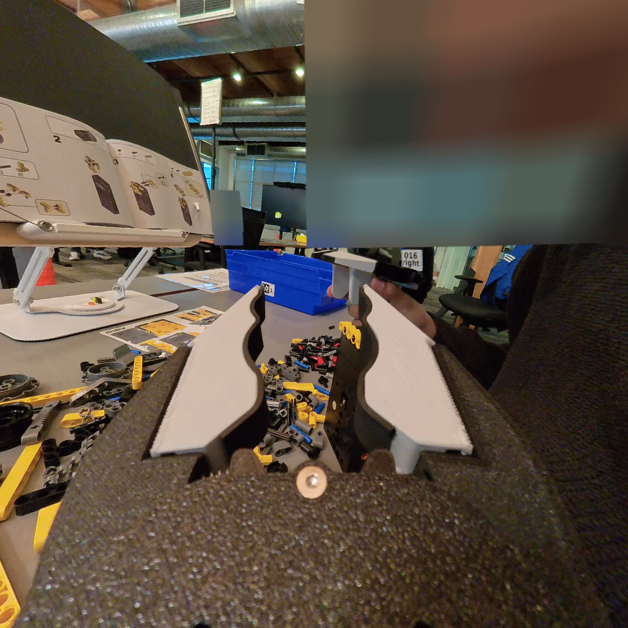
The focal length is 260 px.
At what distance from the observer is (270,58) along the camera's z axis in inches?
154.16

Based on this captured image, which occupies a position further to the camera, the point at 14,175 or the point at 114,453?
the point at 14,175

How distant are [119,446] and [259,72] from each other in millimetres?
5826

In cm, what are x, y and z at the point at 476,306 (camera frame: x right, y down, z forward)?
(126.1, -5.4, 204.1)

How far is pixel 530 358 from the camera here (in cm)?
21.7

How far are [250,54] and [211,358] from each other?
5468mm

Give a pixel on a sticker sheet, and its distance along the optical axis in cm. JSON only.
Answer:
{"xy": [163, 329], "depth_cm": 40.7}

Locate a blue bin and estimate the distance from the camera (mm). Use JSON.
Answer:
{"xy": [282, 275], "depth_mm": 596}

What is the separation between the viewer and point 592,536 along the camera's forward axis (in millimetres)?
137

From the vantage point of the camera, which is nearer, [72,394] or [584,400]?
[584,400]

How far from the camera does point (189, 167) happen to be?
20.11 inches

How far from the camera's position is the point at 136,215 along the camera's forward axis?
0.389 m

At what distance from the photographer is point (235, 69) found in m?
4.368

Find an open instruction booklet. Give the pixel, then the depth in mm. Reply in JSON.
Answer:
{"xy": [102, 176], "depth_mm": 345}

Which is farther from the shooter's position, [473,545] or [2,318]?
[2,318]

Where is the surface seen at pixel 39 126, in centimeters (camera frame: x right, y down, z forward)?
(-30.7, -20.9, 29.4)

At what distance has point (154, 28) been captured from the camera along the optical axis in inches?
107.98

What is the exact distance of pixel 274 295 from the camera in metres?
0.628

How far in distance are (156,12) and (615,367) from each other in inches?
171.97

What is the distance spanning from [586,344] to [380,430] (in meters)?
0.198

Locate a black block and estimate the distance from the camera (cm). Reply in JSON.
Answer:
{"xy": [343, 391], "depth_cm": 21.1}
